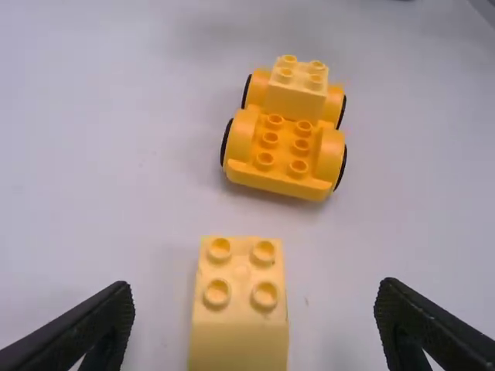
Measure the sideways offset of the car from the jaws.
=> I'd say 0.014 m to the right.
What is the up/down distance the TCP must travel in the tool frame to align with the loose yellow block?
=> 0.009 m down relative to the gripper axis.
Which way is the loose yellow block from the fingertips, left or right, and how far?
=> 0.006 m to the left to line up with the loose yellow block.
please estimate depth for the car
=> 0.151 m or so.
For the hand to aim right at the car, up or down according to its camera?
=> I'd say up.
